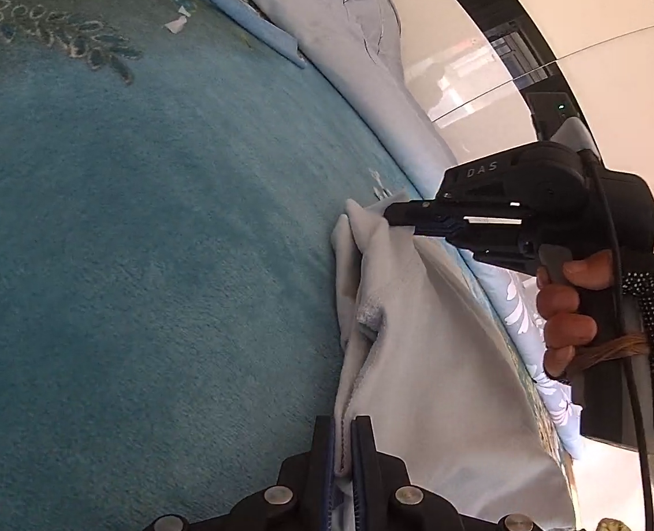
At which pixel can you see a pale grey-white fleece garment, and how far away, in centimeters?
(424,365), 17.4 centimeters

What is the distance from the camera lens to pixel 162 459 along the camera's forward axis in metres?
0.077

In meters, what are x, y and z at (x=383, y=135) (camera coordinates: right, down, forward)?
(0.087, -0.211, 0.540)

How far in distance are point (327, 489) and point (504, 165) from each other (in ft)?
0.541

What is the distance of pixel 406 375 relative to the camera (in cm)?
16.2

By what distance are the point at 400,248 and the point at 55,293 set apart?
19.2 cm

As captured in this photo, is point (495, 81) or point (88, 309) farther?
point (495, 81)

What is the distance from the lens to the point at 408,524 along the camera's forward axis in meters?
0.061

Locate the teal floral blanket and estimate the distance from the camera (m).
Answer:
(101, 272), 0.092 m

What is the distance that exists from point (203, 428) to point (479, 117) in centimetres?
192.3

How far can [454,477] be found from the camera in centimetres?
13.8

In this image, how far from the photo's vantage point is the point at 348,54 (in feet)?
1.640

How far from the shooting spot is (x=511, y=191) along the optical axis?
0.167m

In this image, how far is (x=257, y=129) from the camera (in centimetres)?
23.2

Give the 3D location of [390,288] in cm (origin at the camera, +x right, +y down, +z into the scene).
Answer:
(3.4, 1.2, 18.8)

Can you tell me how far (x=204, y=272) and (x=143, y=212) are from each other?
0.109ft

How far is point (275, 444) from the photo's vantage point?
0.112 meters

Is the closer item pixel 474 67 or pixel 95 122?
pixel 95 122
